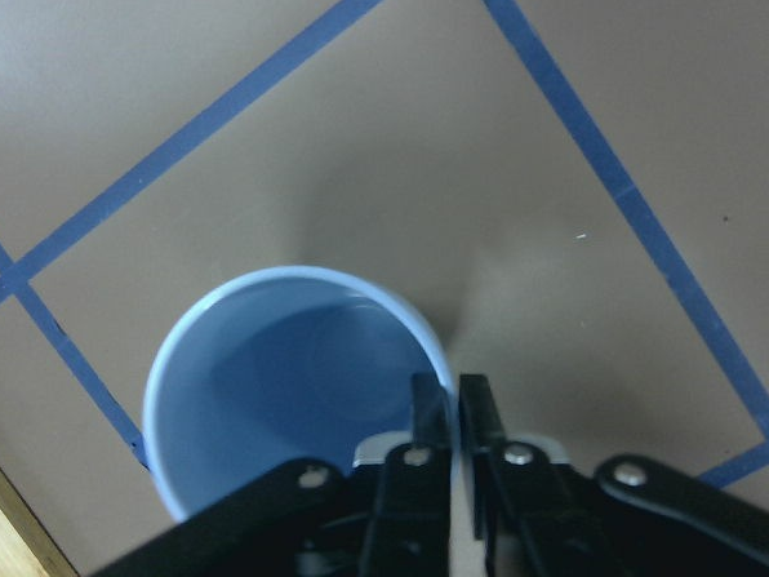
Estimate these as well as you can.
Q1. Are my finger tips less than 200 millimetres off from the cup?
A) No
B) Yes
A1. B) Yes

